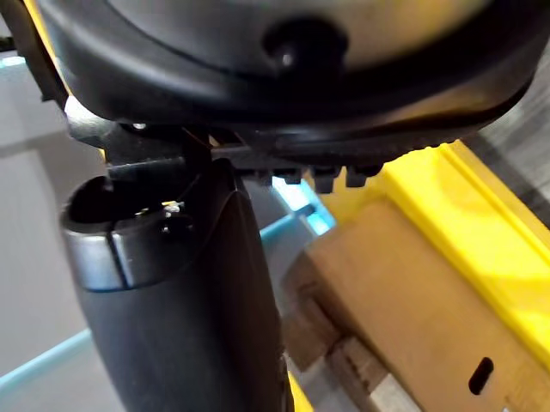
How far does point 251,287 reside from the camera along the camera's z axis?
0.227 ft

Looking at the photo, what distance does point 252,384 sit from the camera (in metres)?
0.068

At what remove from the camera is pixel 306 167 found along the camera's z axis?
87 millimetres

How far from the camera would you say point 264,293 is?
0.075m

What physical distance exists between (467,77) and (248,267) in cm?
6.4

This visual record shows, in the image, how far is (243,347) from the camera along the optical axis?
0.064m

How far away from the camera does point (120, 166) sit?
6.8cm

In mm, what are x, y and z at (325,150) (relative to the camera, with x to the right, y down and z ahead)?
(12, -16, 70)

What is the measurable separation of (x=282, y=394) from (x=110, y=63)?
0.326ft

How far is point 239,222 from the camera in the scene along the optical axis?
67 millimetres

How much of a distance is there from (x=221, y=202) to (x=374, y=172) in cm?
5.6

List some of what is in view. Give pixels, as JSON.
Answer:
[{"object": "cardboard box", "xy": [403, 291]}]

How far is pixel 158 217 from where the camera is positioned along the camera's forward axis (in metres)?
0.048

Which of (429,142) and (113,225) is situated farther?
(429,142)

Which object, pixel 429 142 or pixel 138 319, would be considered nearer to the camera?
pixel 138 319

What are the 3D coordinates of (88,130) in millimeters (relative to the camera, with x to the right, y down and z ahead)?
(-50, -21, 67)

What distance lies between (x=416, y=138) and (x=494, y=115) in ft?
0.067
